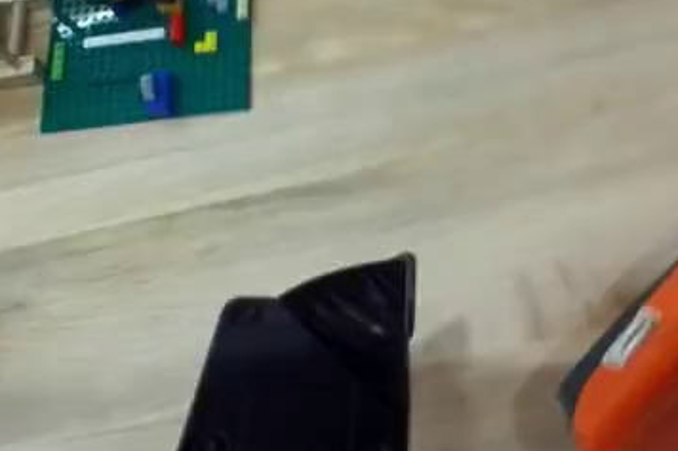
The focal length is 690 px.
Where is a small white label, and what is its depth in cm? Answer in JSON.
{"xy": [644, 320], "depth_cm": 36.4}
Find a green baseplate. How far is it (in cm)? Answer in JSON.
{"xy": [90, 99], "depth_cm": 52.0}
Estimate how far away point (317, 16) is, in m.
0.518
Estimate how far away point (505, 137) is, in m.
0.470
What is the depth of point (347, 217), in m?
0.468
